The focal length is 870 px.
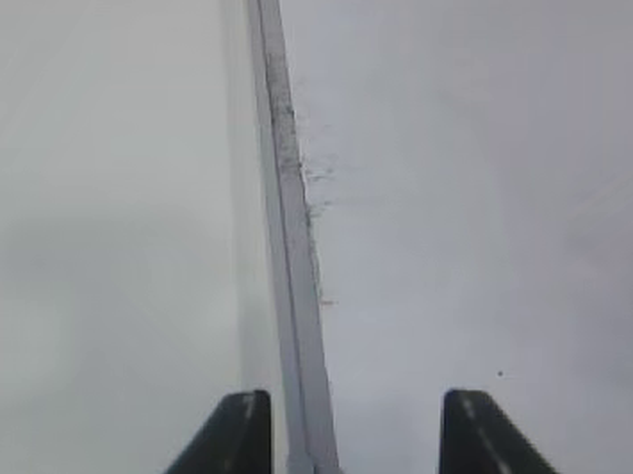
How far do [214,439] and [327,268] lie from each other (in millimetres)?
265

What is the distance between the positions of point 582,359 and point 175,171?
19.9 centimetres

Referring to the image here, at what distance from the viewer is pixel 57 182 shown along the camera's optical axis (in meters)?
0.409

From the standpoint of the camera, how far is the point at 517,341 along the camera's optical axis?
0.341 m

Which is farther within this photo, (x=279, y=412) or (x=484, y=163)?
(x=484, y=163)

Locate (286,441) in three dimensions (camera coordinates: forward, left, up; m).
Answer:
(0.324, 0.011, -0.075)

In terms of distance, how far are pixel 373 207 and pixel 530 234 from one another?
68 mm

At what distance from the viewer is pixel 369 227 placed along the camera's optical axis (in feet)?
1.242

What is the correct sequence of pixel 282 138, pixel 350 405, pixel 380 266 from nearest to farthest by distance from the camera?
pixel 350 405
pixel 380 266
pixel 282 138

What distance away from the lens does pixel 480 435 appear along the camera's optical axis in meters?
0.102

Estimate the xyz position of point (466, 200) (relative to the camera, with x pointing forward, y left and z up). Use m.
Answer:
(0.385, -0.066, 0.016)

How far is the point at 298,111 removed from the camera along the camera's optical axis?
0.424 metres

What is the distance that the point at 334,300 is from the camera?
35.7 centimetres

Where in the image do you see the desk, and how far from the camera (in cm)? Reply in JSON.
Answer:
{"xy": [2, 182], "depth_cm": 41.0}

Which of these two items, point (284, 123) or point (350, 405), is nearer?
point (350, 405)

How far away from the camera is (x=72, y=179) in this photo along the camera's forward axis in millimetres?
410

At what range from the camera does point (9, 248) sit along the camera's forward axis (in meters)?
0.386
